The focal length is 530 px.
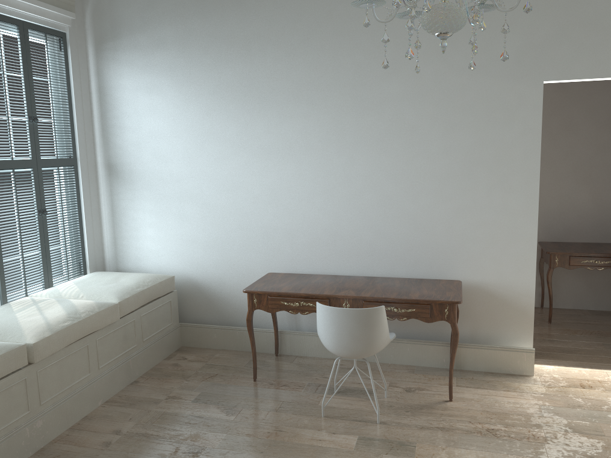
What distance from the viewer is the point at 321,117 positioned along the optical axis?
12.9 ft

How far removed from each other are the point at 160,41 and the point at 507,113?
2.67 m

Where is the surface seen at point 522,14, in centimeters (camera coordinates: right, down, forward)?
(142, -140, 348)

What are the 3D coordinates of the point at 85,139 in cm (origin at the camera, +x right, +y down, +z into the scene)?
(-182, -74, 442)

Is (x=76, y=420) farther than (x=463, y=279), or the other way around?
(x=463, y=279)

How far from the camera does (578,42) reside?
3.42m

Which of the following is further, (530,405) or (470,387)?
(470,387)

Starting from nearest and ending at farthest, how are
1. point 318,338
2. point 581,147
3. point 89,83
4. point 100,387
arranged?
point 100,387
point 318,338
point 89,83
point 581,147

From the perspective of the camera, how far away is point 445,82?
3671mm

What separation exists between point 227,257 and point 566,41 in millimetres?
2868

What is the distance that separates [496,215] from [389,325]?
113 cm

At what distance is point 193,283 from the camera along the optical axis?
4440 millimetres

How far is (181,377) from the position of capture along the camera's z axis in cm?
384

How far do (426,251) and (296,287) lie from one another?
99 centimetres

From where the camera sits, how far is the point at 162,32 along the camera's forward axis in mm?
4186

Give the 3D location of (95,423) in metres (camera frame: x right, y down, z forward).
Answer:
(-1.26, 1.17, 3.21)

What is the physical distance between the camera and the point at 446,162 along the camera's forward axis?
3745mm

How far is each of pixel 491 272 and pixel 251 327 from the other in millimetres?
1726

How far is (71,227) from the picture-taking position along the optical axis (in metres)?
4.24

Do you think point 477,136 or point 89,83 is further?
point 89,83

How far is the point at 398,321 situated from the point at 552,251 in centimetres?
170

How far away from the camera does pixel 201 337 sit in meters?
4.39

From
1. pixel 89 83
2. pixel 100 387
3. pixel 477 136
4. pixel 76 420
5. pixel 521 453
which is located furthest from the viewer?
pixel 89 83
